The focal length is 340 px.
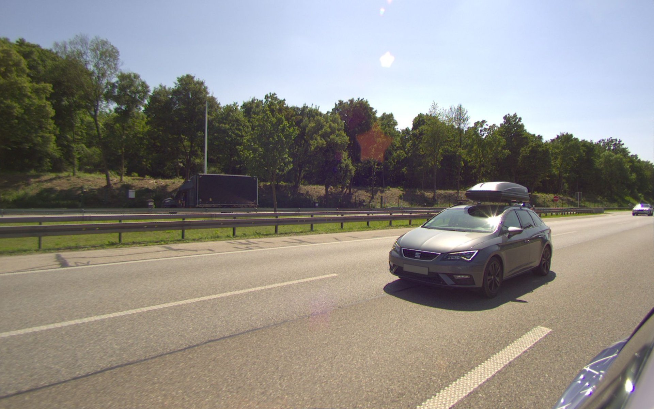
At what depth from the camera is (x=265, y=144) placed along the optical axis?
80.0ft

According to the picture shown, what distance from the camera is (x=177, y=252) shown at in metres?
9.38

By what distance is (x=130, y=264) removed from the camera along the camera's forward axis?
7555 mm

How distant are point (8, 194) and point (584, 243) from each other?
1916 inches

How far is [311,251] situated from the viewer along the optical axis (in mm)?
9697

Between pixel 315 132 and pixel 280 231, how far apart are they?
32056 millimetres

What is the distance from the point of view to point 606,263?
27.2ft

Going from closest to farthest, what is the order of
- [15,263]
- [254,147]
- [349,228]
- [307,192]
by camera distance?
[15,263] → [349,228] → [254,147] → [307,192]

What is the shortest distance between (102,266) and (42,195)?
3917 centimetres

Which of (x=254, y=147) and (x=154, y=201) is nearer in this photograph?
(x=254, y=147)

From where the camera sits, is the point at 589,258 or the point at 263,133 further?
the point at 263,133

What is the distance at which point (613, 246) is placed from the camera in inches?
455

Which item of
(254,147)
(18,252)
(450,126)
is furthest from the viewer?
(450,126)

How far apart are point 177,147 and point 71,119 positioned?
13851mm

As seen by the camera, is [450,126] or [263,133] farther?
[450,126]

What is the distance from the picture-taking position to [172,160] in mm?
52683

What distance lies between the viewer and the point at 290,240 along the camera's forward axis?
1242 centimetres

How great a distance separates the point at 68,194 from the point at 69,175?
5759 millimetres

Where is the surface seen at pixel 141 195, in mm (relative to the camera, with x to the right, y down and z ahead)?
(-22505, -593, 41970)

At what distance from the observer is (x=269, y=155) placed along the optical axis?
22914mm

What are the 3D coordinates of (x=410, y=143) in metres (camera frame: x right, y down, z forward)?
(18.50, -11.55, 71.06)

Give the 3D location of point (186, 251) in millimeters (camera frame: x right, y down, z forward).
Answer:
(-3840, 1382, 9518)

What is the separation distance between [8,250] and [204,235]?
6.51 m
